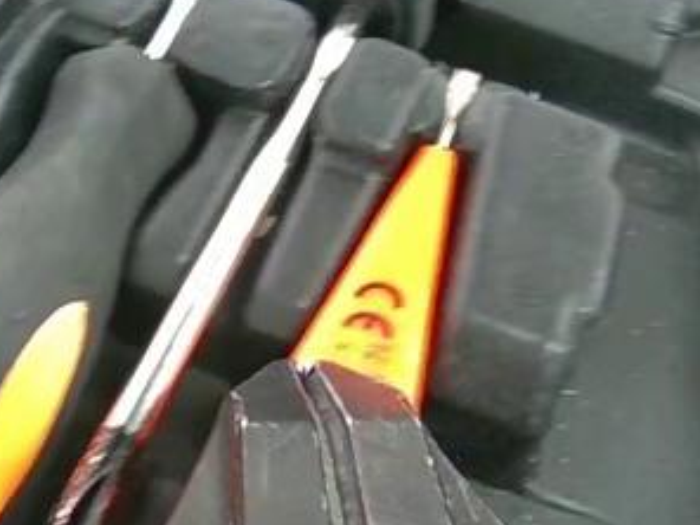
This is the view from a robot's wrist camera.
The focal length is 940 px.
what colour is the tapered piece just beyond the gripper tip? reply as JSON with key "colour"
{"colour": "orange"}
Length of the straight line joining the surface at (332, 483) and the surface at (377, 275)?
~3.8 cm
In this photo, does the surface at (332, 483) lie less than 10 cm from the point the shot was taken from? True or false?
True
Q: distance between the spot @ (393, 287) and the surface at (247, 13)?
~4.6 cm
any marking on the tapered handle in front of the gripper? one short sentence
Yes, it has a dark CE mark on it.
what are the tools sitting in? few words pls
a dark moulded tool tray
